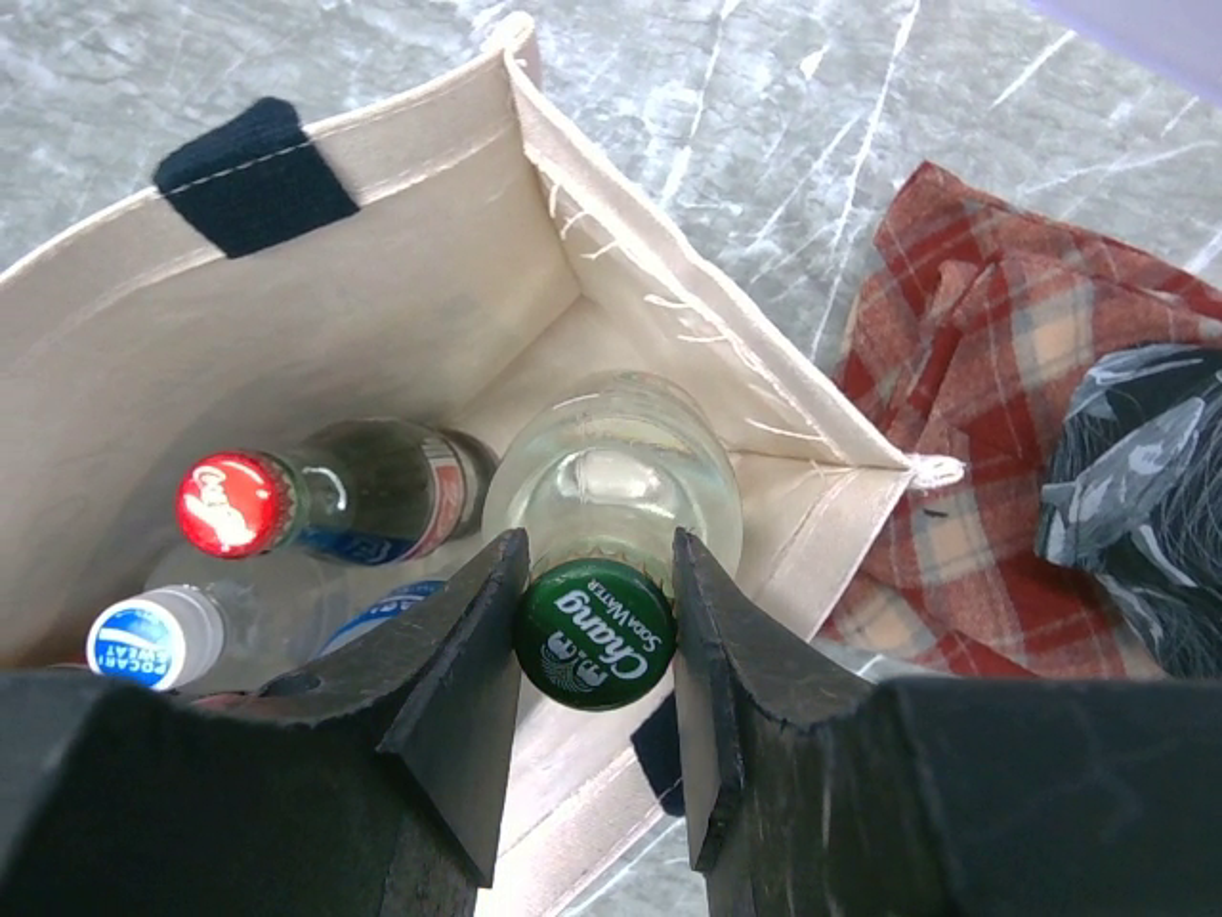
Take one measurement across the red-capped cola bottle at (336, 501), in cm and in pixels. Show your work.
Actual span ~ 4.7 cm
Edge pixels: (336, 423), (336, 560)
Span in pixels = 560 - 423 = 137 px
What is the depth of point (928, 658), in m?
0.405
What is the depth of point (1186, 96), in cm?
43.0
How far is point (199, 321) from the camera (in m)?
0.219
